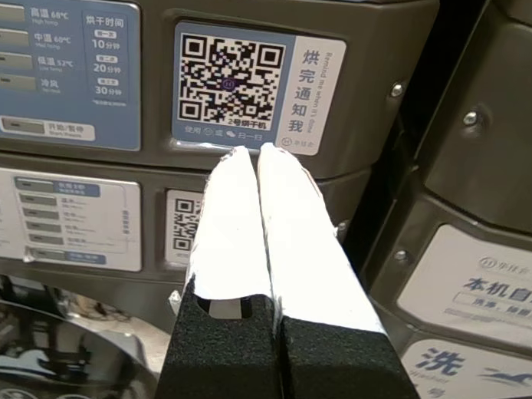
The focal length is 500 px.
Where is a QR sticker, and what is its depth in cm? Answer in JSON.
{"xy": [231, 67], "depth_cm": 30.1}
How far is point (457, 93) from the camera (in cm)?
31.7
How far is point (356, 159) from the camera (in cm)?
35.8
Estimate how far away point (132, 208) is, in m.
0.38
